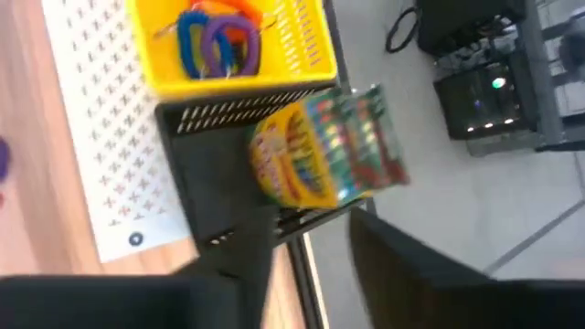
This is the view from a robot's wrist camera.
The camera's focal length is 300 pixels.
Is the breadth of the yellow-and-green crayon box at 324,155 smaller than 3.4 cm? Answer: nope
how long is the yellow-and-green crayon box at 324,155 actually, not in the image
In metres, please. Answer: I make the yellow-and-green crayon box at 324,155 about 0.114 m.
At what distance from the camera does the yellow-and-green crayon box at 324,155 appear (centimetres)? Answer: Somewhere near 18.9 cm.
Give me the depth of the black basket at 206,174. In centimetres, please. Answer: Depth: 24.1 cm.
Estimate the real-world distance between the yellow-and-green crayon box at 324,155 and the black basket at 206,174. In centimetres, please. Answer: Roughly 10.5 cm.
